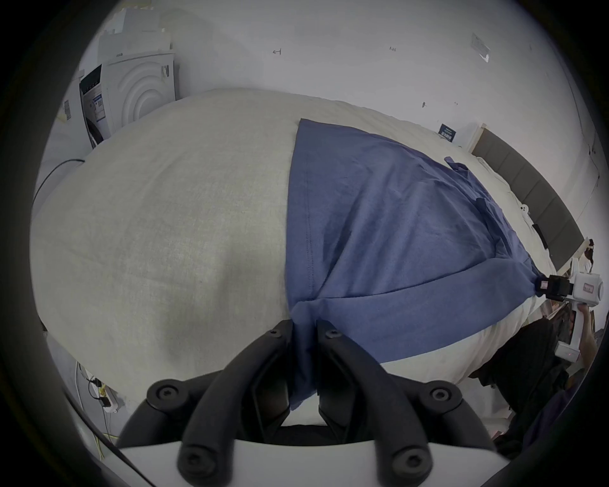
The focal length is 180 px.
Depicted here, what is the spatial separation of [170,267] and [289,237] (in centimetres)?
10.2

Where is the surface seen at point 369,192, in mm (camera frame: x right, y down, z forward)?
(77, -62, 203)

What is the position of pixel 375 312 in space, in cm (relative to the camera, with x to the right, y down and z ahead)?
(5.5, 5.3, 12.7)

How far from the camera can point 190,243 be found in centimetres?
13.1

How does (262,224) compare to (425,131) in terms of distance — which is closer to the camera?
(262,224)

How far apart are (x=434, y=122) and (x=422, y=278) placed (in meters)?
1.441

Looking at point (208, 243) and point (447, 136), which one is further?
point (447, 136)

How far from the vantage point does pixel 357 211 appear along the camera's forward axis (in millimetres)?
181

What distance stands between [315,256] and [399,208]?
131mm

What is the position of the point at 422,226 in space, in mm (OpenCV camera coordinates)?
(142, -21, 188)

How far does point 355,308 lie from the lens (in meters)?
0.125

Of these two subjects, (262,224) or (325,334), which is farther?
(262,224)

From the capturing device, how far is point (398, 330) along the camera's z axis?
0.122 meters

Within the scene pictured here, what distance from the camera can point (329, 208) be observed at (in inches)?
7.04

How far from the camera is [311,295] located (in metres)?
0.125

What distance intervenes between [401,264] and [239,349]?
152 millimetres

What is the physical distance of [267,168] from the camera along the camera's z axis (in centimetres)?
20.7

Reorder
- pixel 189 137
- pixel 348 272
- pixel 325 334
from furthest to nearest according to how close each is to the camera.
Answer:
1. pixel 189 137
2. pixel 348 272
3. pixel 325 334

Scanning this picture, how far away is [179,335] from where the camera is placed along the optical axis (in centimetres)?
9.1

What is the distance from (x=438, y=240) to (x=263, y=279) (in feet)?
0.669

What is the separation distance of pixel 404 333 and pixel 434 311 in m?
0.043

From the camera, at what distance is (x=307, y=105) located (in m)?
0.486

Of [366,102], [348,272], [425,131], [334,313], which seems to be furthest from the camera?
[366,102]
